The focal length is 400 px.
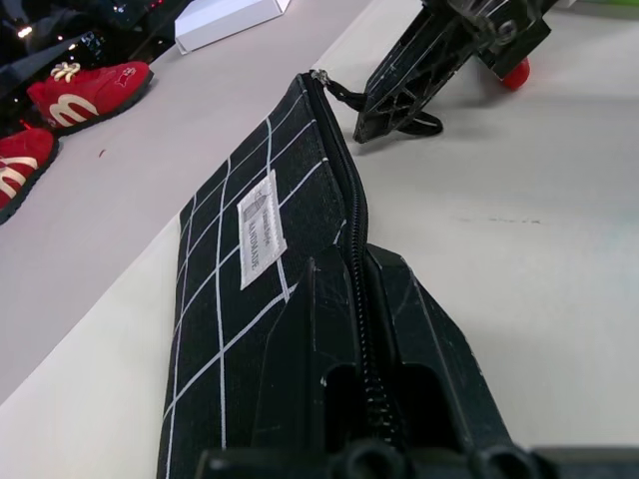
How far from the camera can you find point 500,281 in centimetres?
14.2

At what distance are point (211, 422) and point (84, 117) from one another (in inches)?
20.39

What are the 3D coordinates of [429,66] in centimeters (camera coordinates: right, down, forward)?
(5.2, -8.0, 18.2)

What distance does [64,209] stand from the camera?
366mm

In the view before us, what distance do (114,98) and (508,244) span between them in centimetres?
50.4

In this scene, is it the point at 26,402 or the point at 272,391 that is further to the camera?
the point at 26,402

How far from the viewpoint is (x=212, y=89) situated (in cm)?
41.7

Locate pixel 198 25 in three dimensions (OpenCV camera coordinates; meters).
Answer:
(-0.161, -0.291, 0.534)

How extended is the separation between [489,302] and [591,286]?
0.104 ft

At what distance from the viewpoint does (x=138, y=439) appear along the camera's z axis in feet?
0.53

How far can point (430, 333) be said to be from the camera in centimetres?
6.6

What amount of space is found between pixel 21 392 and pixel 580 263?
26.9cm

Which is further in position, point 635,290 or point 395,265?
point 635,290

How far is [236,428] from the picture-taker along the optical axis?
113 millimetres

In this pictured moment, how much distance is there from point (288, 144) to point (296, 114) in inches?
0.75

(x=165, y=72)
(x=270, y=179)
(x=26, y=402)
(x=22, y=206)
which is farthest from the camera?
(x=165, y=72)

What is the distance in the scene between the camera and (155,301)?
216mm

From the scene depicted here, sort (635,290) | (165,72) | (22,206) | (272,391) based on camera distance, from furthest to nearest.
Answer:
(165,72) → (22,206) → (635,290) → (272,391)

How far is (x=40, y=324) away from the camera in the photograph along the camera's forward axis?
0.817 ft

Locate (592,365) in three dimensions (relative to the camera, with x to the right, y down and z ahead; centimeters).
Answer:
(8.0, 3.7, 11.3)

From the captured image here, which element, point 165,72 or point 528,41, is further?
point 165,72

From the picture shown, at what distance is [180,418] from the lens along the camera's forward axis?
0.450 feet

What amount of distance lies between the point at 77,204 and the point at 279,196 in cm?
29.1
